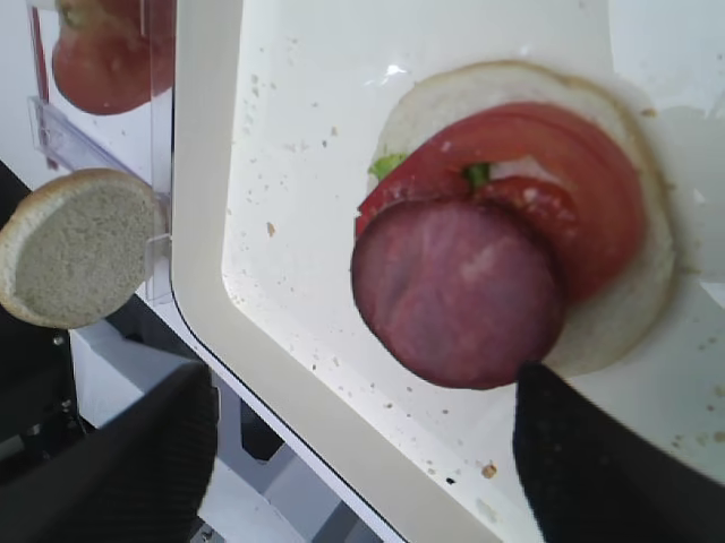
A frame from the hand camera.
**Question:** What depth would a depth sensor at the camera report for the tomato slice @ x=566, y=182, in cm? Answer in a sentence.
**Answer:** The camera is 13.1 centimeters from the tomato slice @ x=566, y=182.

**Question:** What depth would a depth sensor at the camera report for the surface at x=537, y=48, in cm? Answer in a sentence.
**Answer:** The camera is 14.8 centimeters from the surface at x=537, y=48.

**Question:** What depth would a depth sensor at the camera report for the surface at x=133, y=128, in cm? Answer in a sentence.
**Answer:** The camera is 30.4 centimeters from the surface at x=133, y=128.

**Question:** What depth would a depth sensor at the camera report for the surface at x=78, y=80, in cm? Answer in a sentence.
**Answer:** The camera is 21.8 centimeters from the surface at x=78, y=80.

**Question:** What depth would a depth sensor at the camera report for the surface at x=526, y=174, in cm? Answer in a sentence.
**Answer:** The camera is 14.1 centimeters from the surface at x=526, y=174.

